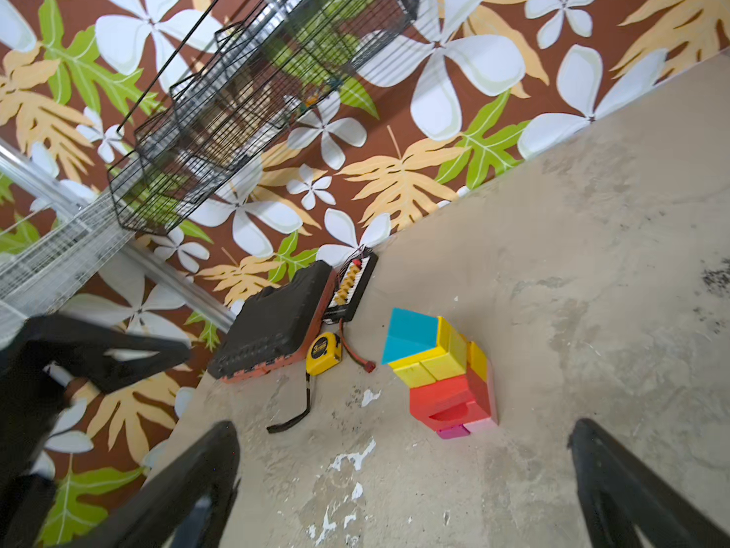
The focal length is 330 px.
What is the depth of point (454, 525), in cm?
27.5
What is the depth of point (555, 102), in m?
0.537
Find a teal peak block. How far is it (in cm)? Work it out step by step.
Pixel: (411, 336)
Endpoints: (387, 335), (436, 346)
Size in the image = √((436 − 387)² + (346 − 335)²) = 50 px
Physical size ≈ 4.1 cm
Depth = focal length × physical size / size in the image = 330 × 4.1 / 50 = 27.1 cm
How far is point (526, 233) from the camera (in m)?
0.448
